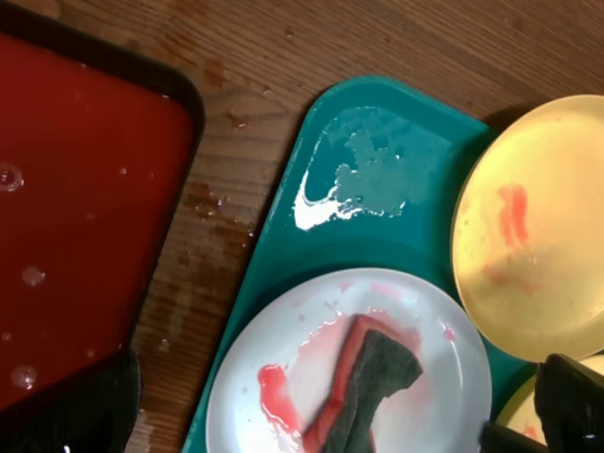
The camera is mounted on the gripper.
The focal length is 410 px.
**The dark sponge at (369, 385): left or right of the hand?
a. right
b. left**
a. right

**For the next grasp on the red tray at (38, 189), shift left or shift right?
a. left
b. right**
a. left

**can u tell if the light blue plate at (301, 340) is left or right of gripper
a. left
b. right**
a. left

**depth from camera for the light blue plate at (301, 340)
a. 1.11 metres
b. 0.54 metres
c. 0.26 metres
d. 0.13 metres**
c. 0.26 metres

**How far forward along the approach axis does the red tray at (38, 189) sit relative to the gripper's fingertips?
a. 0.13 metres
b. 0.08 metres**
a. 0.13 metres

